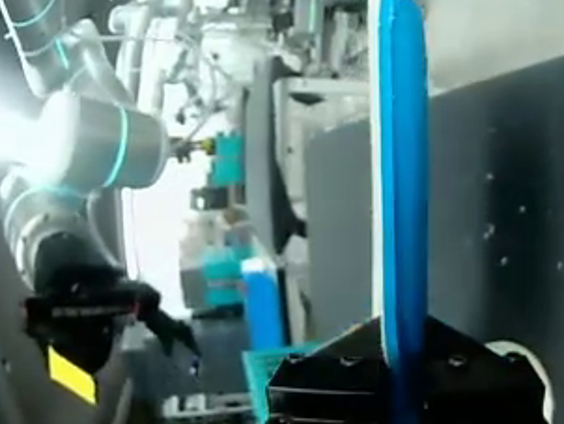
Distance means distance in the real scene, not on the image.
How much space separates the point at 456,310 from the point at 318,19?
3043 millimetres

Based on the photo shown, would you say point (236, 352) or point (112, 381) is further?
point (112, 381)

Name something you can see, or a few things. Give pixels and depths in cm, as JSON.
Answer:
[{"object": "insole", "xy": [396, 264], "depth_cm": 8.2}]

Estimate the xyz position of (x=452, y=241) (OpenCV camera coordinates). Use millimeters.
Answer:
(133, 25, 290)

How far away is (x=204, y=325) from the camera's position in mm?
1850

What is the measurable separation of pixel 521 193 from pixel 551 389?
5.08 inches

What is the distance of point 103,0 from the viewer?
12.240 ft

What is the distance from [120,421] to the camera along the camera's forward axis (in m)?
3.835

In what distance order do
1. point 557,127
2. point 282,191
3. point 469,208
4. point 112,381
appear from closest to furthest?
point 557,127
point 469,208
point 282,191
point 112,381

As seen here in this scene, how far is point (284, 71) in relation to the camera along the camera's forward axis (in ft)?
4.373

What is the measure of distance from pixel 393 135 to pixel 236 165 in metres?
2.879

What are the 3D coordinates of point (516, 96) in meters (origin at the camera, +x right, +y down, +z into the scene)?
(0.143, -0.073, 0.206)

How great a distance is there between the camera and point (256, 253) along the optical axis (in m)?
2.008

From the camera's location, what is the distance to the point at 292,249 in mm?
1498

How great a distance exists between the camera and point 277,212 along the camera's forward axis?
138.2cm

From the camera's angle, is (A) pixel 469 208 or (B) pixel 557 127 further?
(A) pixel 469 208

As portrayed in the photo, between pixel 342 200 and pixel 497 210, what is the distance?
332 mm

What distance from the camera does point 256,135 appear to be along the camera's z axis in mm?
1750
